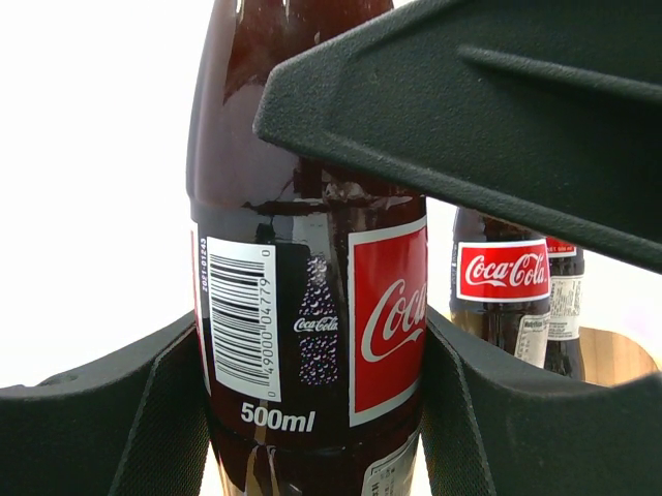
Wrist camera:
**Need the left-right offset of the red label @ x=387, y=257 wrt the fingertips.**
Right: 1.8 cm.

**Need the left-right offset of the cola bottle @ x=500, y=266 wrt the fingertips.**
Right: 10.2 cm.

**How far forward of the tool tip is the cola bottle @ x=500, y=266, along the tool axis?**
About 6.1 cm.

